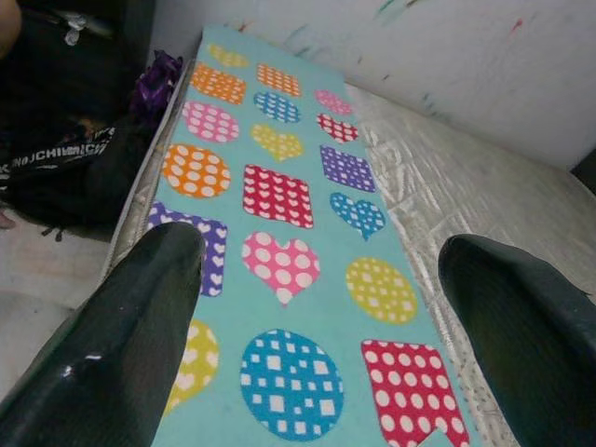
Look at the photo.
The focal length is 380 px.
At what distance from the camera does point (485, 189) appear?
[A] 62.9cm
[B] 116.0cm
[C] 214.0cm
B
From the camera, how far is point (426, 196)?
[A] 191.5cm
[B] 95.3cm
B
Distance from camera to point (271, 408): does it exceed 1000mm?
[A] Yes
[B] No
B
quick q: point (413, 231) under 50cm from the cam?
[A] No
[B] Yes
A
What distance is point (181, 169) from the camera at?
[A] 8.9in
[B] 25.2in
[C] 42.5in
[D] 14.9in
B
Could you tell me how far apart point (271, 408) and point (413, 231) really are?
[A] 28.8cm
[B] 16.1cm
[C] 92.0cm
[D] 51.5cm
D
